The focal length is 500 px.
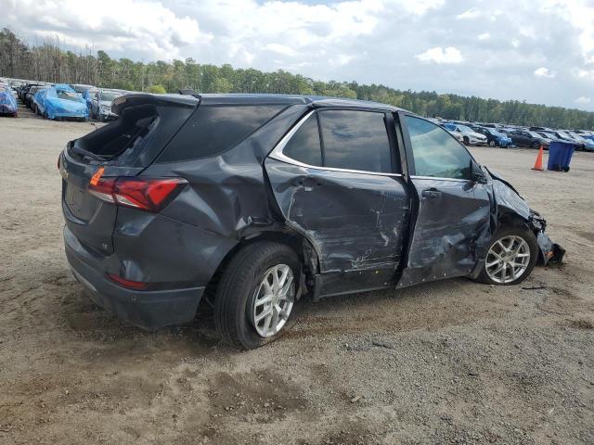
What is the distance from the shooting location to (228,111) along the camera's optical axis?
3.39 meters

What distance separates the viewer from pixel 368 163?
4020 mm

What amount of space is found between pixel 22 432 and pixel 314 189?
89.0 inches

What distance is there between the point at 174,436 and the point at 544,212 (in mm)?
8951

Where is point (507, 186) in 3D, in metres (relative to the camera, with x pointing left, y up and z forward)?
(-2.31, 0.39, 5.52)

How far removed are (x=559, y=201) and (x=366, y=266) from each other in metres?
9.03

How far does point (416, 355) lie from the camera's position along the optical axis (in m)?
3.70

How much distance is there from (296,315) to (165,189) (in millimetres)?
1747

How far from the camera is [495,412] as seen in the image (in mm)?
3078

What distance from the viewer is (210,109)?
10.9 ft

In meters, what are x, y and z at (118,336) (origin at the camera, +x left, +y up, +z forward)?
(1.29, -0.82, 3.63)

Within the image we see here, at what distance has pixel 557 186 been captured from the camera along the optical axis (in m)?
14.4

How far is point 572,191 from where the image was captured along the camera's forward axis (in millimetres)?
13461

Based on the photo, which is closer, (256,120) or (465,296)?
(256,120)

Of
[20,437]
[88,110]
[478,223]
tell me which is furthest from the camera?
[88,110]

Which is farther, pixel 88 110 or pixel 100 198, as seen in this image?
pixel 88 110

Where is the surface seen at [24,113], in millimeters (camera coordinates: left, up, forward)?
(15223, 6094, 28016)

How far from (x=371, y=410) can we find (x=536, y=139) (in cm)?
4129

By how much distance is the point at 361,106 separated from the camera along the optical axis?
13.5 feet

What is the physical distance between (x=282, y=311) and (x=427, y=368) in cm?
111

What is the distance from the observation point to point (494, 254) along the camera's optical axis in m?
5.26

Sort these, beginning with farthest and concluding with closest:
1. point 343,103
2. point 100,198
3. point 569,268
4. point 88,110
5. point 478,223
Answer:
point 88,110
point 569,268
point 478,223
point 343,103
point 100,198

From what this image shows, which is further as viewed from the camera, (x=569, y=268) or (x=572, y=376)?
(x=569, y=268)
